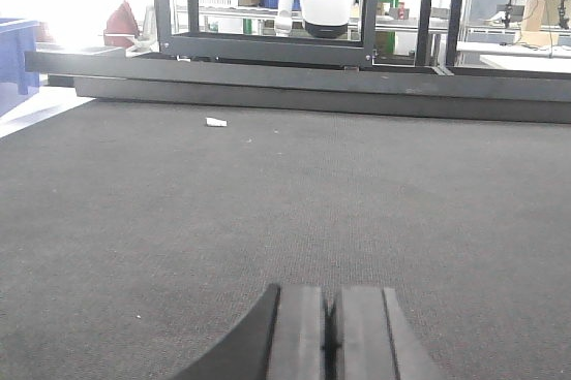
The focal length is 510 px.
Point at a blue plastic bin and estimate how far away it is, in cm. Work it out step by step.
Pixel: (19, 85)
Edge pixels: (19, 20), (19, 103)
Span in the image = 103 − 20 = 83 px
Real span ≈ 14.8 cm
Depth = focal length × real span / span in the image = 510 × 14.8 / 83 = 90.9 cm
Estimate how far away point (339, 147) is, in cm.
74.4
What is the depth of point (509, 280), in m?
0.415
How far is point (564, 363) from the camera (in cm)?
32.1
